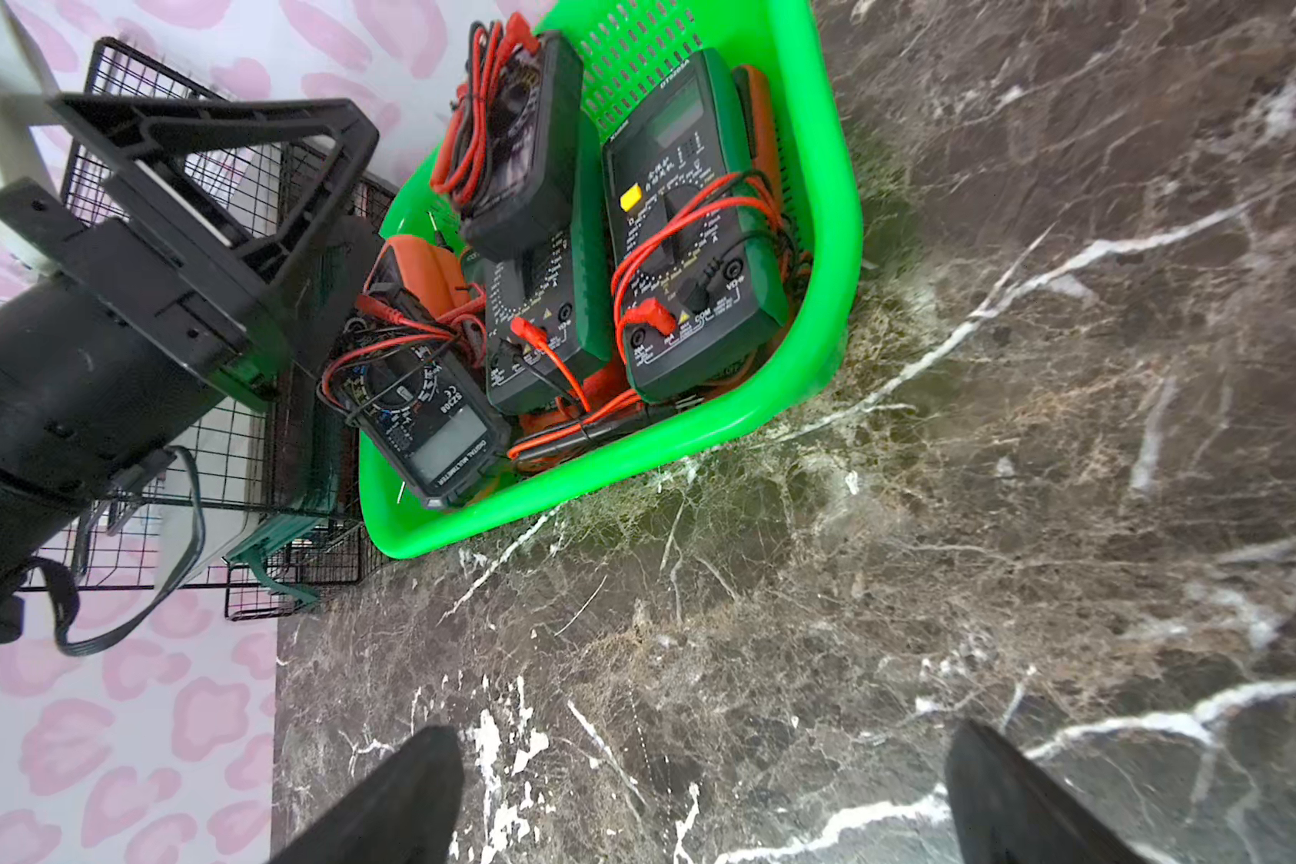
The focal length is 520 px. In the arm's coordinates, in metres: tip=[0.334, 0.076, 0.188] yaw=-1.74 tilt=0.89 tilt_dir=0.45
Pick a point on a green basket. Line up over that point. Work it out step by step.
Green basket: pixel (633, 40)
Where the gripper would land: (932, 659)
Offset right in the picture ≈ -0.119 m
Offset up in the picture ≈ 0.324 m
Picture right, in the arm's axes = (cos(yaw), sin(yaw)) = (cos(-1.74), sin(-1.74)) = (-0.168, -0.986)
Picture up, in the arm's axes = (-sin(yaw), cos(yaw)) = (0.986, -0.168)
Move = offset right × picture right + offset up × picture up = -0.119 × (-0.168, -0.986) + 0.324 × (0.986, -0.168) = (0.339, 0.063) m
Target = tip + move = (0.334, 0.076) + (0.339, 0.063) = (0.673, 0.139) m
Length of the move = √(0.339² + 0.063²) = 0.345 m
Lined up before moving (within 0.02 m)? 0.345 ≥ 0.02, so no
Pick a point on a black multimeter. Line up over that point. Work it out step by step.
Black multimeter: pixel (412, 395)
Where the gripper would land: (932, 659)
Offset right in the picture ≈ -0.231 m
Offset up in the picture ≈ 0.126 m
Picture right, in the arm's axes = (cos(yaw), sin(yaw)) = (cos(-1.74), sin(-1.74)) = (-0.168, -0.986)
Picture up, in the arm's axes = (-sin(yaw), cos(yaw)) = (0.986, -0.168)
Move = offset right × picture right + offset up × picture up = -0.231 × (-0.168, -0.986) + 0.126 × (0.986, -0.168) = (0.163, 0.207) m
Target = tip + move = (0.334, 0.076) + (0.163, 0.207) = (0.497, 0.283) m
Length of the move = √(0.163² + 0.207²) = 0.263 m
Lined up before moving (within 0.02 m)? 0.263 ≥ 0.02, so no
